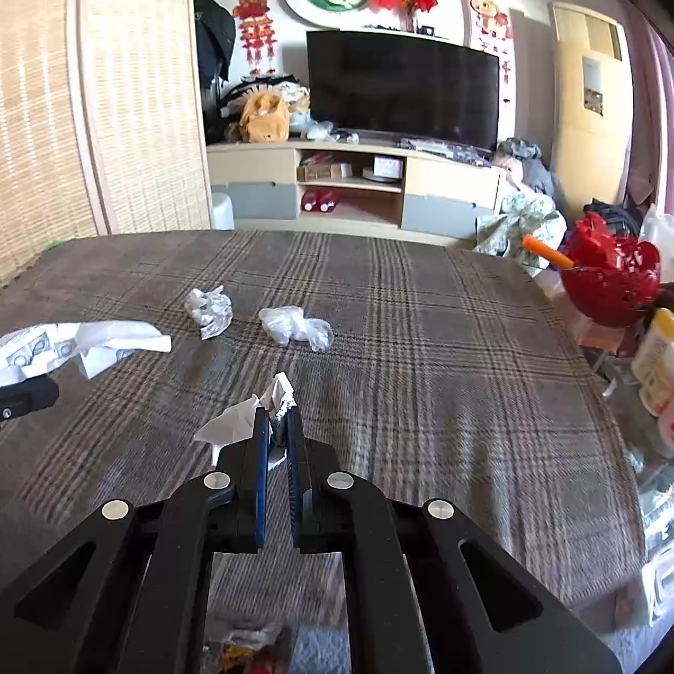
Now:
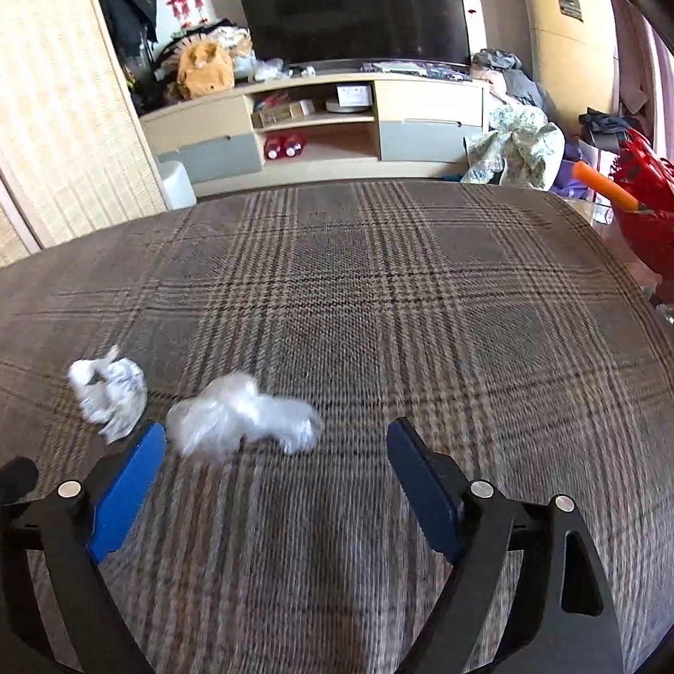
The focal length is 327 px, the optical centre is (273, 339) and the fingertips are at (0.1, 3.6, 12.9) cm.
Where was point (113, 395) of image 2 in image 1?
[216, 310]
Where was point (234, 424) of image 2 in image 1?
[291, 324]
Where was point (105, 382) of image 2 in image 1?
[211, 303]
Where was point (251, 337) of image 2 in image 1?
[295, 303]
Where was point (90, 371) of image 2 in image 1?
[202, 295]
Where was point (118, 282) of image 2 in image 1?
[201, 265]
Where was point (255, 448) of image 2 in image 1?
[295, 348]
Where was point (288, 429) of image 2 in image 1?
[316, 335]
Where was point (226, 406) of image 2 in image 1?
[289, 314]
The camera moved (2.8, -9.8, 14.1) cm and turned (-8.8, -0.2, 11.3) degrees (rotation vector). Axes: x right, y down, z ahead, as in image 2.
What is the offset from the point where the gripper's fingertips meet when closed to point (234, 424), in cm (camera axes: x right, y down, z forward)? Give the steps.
In image 1: (291, 324)
Lens distortion: small
With the camera's turn undone = (291, 324) rotated by (8.8, 0.2, -11.3) degrees = (284, 270)
Shift in y = 270 - 424 = -154 px
Pixels from centre = 270 - 339 = -69 px
Depth = (focal length * move down - pixels from centre * move ahead) / shift = (327 * (-9.8) - (-69) * 14.1) / (-154) = (-3204.6 - (-972.9)) / (-154) = -2231.7 / (-154) = 14.5 cm
Right of the camera = (x - centre x) * depth / focal length = (234 - 273) * 14.5 / 327 = -1.7 cm
Down from the camera = (y - centre y) * depth / focal length = (424 - 339) * 14.5 / 327 = 3.8 cm
Offset = (right, down, depth) - fingertips = (-1.7, 3.8, 14.5) - (0.1, 3.6, 12.9) = (-1.8, 0.2, 1.6) cm
Between the fingers? maybe
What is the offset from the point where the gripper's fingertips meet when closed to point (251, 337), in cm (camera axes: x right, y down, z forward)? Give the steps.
In image 1: (295, 303)
Lens distortion: small
With the camera's turn undone = (295, 303) rotated by (8.8, 0.2, -11.3) degrees = (284, 247)
Shift in y = 247 - 337 = -90 px
Pixels from centre = 247 - 339 = -92 px
Depth = (focal length * move down - pixels from centre * move ahead) / shift = (327 * (-9.8) - (-92) * 14.1) / (-90) = (-3204.6 - (-1297.2)) / (-90) = -1907.4 / (-90) = 21.2 cm
Right of the camera = (x - centre x) * depth / focal length = (251 - 273) * 21.2 / 327 = -1.4 cm
Down from the camera = (y - centre y) * depth / focal length = (337 - 339) * 21.2 / 327 = -0.1 cm
Offset = (right, down, depth) - fingertips = (-1.4, -0.1, 21.2) - (0.1, 3.6, 12.9) = (-1.5, -3.7, 8.3) cm
Between the fingers? no
